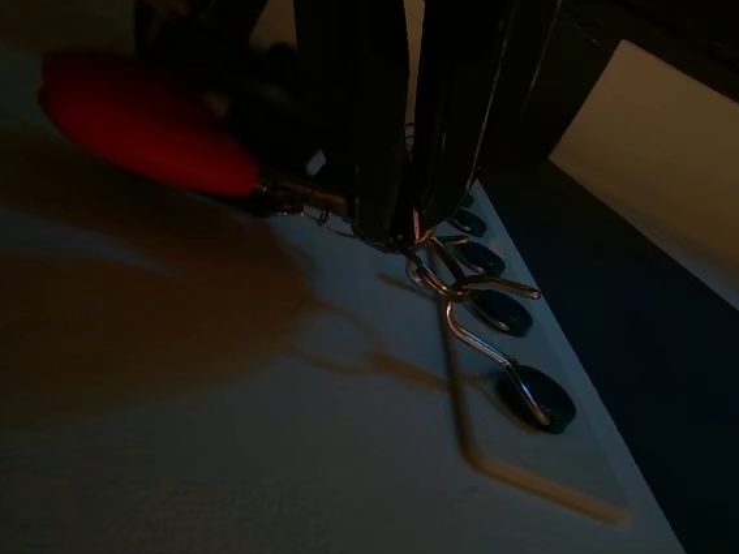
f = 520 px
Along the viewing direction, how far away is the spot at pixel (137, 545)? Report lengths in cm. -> Roughly 9.3 cm.
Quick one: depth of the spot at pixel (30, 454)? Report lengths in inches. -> 3.8 in.
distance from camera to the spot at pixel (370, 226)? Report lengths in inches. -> That's 3.6 in.
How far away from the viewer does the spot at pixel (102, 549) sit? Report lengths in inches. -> The depth is 3.6 in.
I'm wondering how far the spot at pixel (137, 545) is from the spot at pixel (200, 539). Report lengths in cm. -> Estimated: 1.1 cm.
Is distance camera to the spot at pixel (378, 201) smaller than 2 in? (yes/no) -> no
